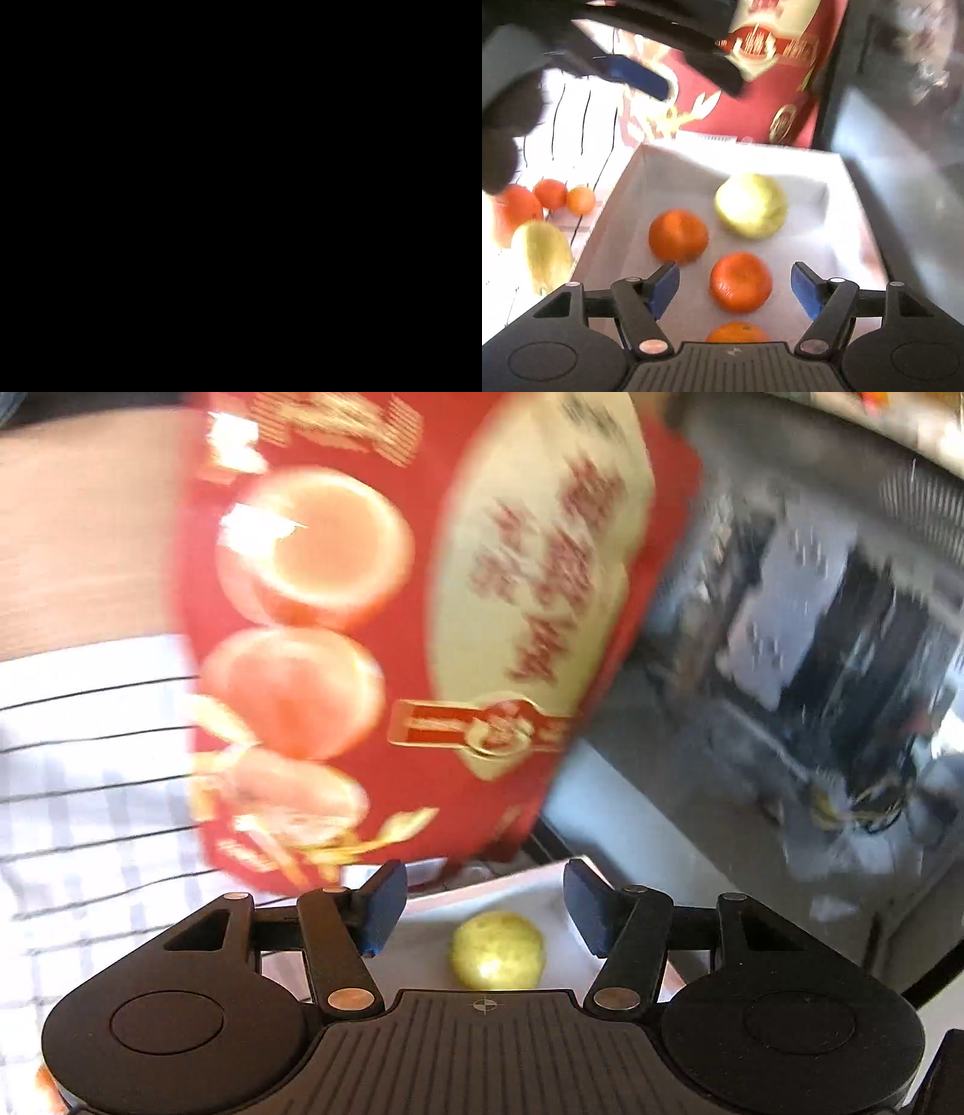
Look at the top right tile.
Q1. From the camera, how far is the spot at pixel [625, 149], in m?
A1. roughly 0.372 m

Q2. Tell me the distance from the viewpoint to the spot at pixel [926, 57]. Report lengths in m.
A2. roughly 0.194 m

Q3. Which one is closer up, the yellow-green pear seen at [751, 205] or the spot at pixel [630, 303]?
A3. the spot at pixel [630, 303]

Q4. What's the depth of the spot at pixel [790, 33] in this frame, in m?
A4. roughly 0.212 m

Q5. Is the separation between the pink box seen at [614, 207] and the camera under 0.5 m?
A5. yes

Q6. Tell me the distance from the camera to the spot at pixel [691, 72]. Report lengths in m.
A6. roughly 0.250 m

